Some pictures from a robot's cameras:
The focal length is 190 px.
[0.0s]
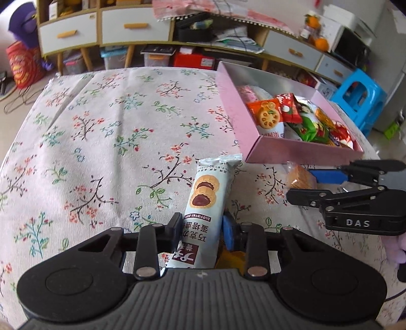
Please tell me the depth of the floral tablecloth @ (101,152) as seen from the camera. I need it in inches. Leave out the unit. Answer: 7.6
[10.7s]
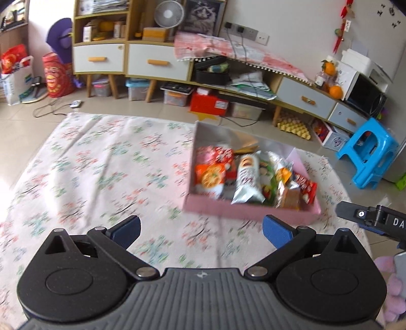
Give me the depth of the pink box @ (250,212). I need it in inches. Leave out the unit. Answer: 11.2
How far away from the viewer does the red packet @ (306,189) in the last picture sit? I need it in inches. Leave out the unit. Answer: 12.6
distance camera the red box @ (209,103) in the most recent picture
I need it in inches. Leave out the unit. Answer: 43.5
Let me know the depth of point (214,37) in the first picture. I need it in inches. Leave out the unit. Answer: 33.7
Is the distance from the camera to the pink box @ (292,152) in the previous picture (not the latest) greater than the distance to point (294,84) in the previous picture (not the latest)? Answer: no
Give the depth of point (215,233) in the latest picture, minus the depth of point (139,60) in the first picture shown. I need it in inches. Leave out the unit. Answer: -26.3
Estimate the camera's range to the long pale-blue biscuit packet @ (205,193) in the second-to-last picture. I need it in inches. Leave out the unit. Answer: 5.9
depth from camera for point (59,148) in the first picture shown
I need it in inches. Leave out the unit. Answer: 7.2
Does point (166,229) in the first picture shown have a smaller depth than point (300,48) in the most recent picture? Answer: yes
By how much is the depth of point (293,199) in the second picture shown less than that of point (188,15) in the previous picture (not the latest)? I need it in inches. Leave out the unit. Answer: 16.4
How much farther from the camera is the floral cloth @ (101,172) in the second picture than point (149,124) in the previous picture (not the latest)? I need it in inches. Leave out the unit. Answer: 2.8
